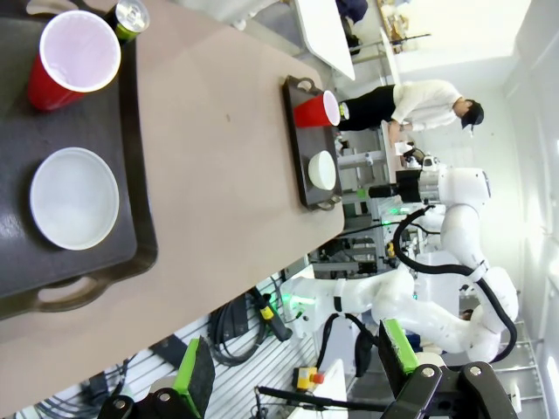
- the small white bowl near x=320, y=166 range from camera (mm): 872
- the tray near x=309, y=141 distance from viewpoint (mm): 940
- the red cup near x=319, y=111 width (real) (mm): 84
